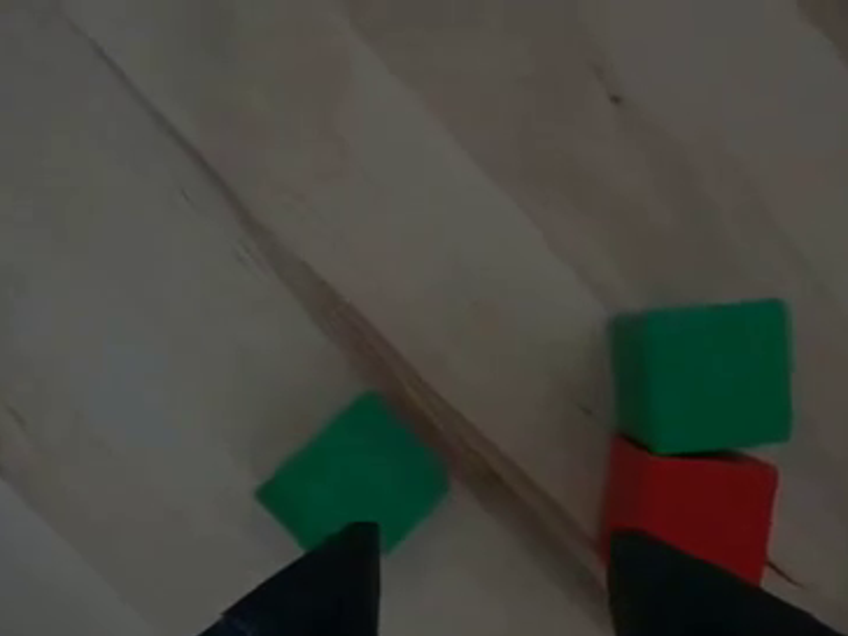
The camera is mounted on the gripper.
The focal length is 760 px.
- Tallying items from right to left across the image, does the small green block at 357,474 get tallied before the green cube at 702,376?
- no
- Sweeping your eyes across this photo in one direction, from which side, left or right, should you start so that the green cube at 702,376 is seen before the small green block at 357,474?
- right
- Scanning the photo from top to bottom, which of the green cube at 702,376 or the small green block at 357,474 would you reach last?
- the small green block
